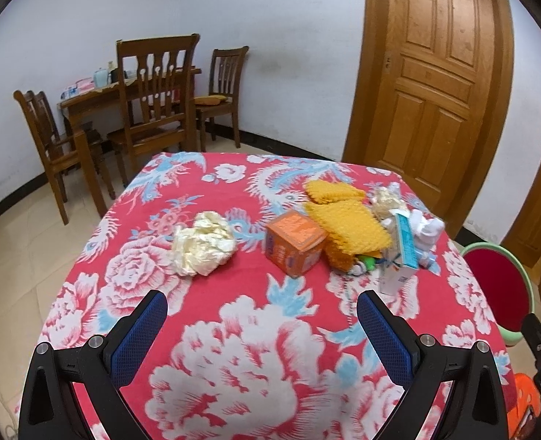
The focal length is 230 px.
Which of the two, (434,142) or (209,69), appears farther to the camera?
(209,69)

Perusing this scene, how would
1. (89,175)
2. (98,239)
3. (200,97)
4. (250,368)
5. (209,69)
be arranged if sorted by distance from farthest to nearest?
(209,69), (200,97), (89,175), (98,239), (250,368)

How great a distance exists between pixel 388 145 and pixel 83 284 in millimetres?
1763

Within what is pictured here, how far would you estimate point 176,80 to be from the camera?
0.910m

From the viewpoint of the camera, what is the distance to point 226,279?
0.730 ft

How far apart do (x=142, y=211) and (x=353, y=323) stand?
1.017ft

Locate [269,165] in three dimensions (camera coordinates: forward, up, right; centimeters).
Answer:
(43.8, 10.6, -0.2)

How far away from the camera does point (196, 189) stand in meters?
0.352

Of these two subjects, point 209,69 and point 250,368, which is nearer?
point 250,368

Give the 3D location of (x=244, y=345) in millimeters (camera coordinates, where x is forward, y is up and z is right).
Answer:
(170, -105, -21)

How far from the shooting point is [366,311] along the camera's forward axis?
9.7 centimetres

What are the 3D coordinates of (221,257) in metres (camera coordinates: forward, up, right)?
(0.205, -0.034, -0.045)

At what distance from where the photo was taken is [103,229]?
0.257m

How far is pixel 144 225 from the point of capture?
272 mm

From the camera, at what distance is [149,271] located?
21.8cm

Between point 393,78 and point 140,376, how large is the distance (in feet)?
5.866

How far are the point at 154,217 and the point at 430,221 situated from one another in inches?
14.56

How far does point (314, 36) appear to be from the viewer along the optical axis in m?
1.157

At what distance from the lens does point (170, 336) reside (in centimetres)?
16.6

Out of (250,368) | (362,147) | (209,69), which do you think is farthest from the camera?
(209,69)

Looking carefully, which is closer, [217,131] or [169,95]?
[169,95]

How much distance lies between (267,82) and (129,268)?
178.5cm

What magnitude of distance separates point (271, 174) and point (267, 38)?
1.628 m
